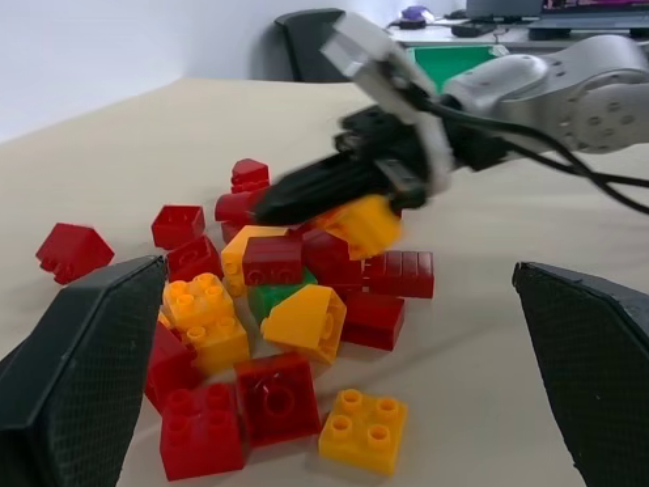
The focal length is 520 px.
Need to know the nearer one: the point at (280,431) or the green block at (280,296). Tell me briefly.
The point at (280,431) is the nearer one.
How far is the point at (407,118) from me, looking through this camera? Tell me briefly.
Somewhere near 26.7 cm.
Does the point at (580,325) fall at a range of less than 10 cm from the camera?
yes
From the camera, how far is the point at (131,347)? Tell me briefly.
Close to 8.0 cm.
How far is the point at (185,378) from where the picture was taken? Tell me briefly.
About 23.9 cm from the camera.
